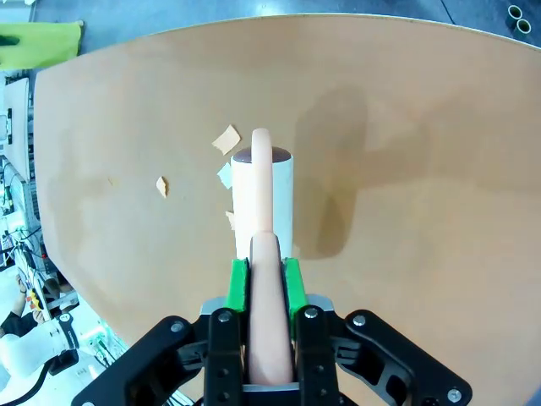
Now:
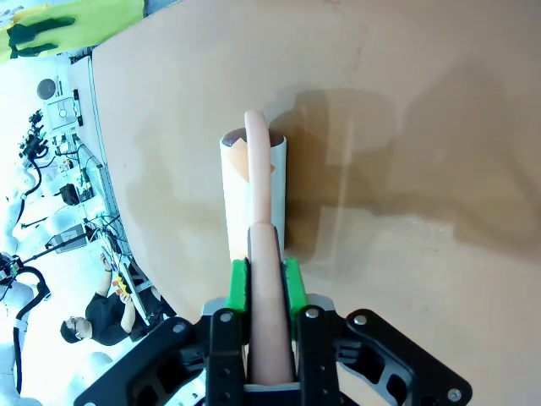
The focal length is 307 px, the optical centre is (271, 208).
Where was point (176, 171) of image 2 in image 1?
[85, 158]
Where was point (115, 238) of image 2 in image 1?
[31, 253]
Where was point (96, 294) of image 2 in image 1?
[11, 313]
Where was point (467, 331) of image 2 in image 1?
[208, 205]
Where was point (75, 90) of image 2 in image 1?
[10, 109]
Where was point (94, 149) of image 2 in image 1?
[20, 166]
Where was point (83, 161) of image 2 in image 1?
[7, 179]
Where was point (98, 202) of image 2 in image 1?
[18, 217]
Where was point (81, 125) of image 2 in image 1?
[10, 143]
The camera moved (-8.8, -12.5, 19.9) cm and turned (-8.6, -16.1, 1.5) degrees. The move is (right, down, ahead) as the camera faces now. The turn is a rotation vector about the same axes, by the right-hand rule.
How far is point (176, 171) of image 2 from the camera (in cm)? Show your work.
In image 1: (85, 158)
Lens distortion: too large to triangulate
Estimated depth: about 37.3 cm
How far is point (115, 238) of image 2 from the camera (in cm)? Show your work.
In image 1: (31, 253)
Lens distortion: too large to triangulate
Estimated depth: about 168.2 cm
